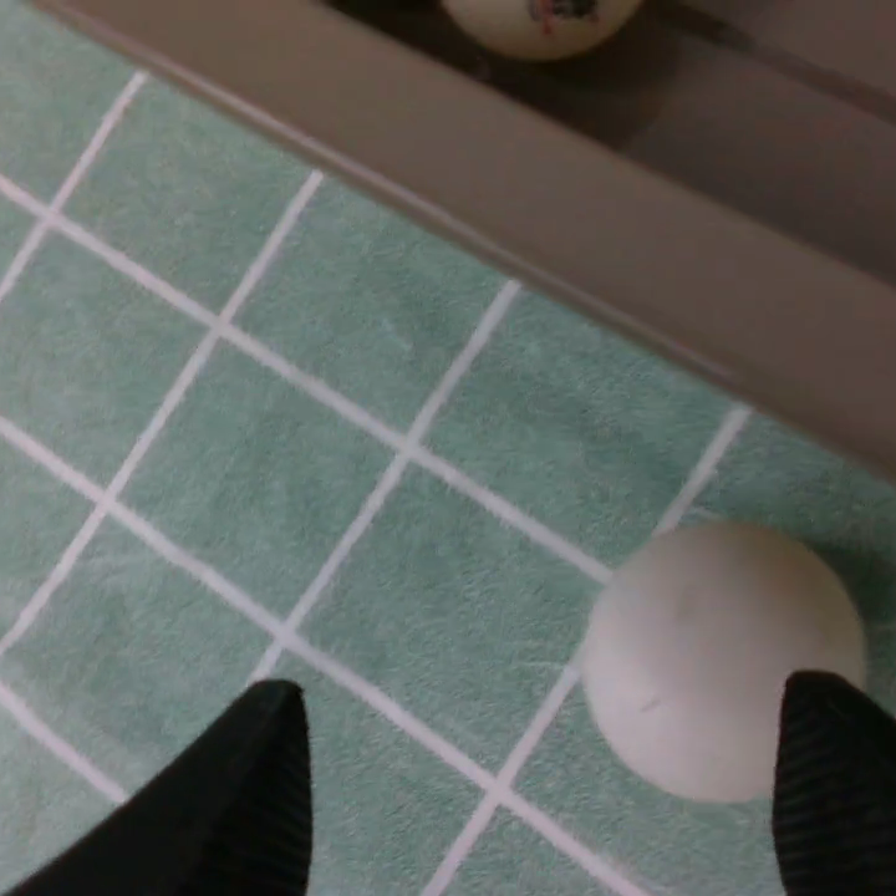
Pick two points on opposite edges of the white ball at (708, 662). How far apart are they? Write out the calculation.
Physical span ≈ 4.1 cm
Endpoints: (624, 760), (808, 549)
Apparent span = √((808 - 624)² + (760 - 549)²) = 280 px
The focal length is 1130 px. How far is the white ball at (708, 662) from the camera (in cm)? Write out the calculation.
Distance from the camera = focal length · physical span / apparent span = 1130 · 4.1 / 280 = 16.5 cm
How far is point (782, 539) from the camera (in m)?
0.16
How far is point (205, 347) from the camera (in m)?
0.22
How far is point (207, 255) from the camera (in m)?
0.23
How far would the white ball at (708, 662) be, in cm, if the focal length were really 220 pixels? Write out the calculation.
Distance from the camera = focal length · physical span / apparent span = 220 · 4.1 / 280 = 3.2 cm
